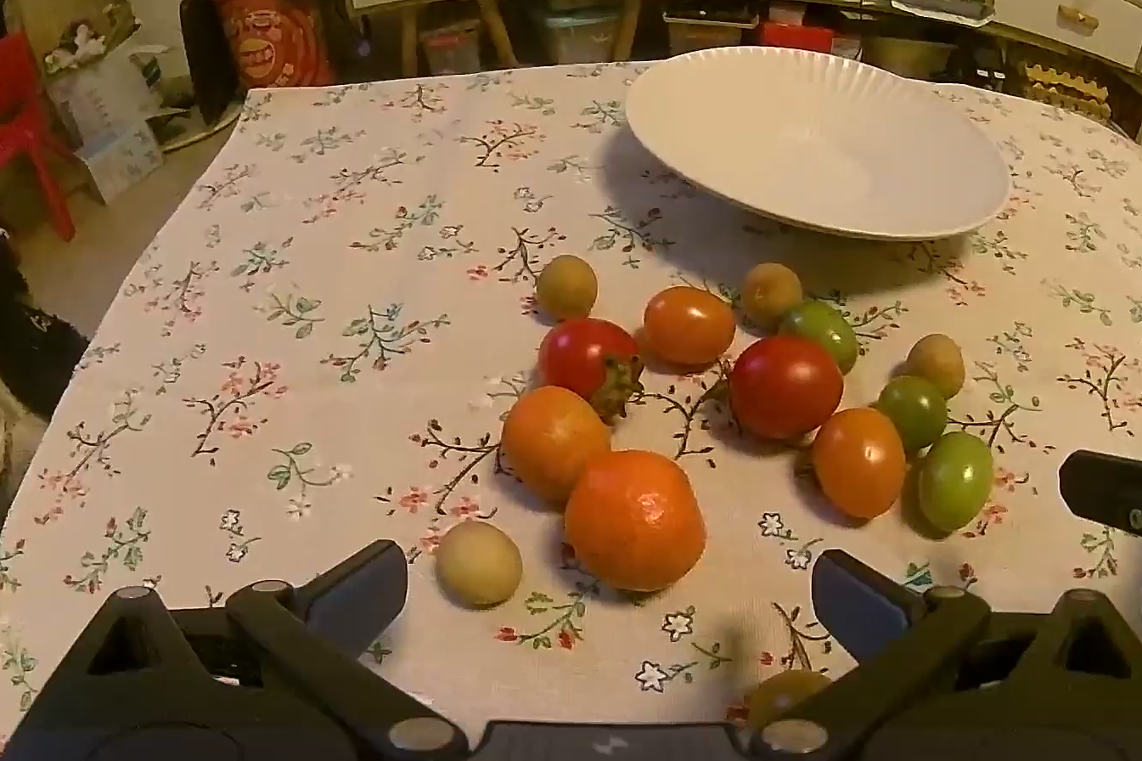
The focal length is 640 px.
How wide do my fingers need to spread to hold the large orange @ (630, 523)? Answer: roughly 3.8 cm
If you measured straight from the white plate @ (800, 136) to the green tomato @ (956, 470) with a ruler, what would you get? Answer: roughly 24.0 cm
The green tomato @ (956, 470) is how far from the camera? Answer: roughly 19.1 cm
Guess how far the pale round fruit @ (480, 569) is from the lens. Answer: roughly 18.3 cm
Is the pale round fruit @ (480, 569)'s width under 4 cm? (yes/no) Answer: yes
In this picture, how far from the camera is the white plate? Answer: roughly 34.5 cm
